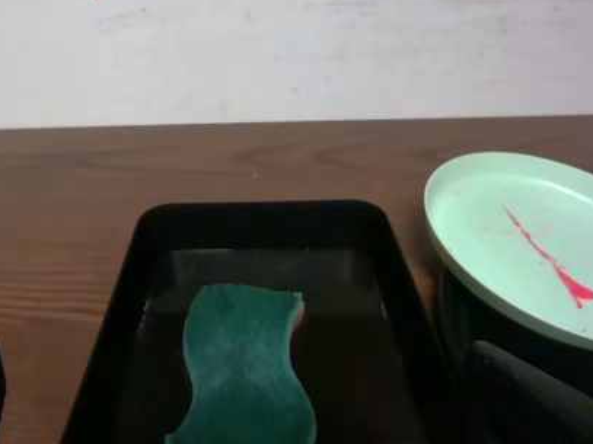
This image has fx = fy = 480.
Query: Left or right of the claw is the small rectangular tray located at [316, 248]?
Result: right
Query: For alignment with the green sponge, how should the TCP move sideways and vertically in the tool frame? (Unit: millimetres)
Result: right 9 mm, down 126 mm
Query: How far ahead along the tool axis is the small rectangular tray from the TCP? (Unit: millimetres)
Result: 254 mm
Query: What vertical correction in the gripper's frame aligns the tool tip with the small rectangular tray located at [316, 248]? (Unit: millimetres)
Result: down 131 mm
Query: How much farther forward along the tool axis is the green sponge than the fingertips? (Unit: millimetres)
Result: 87 mm
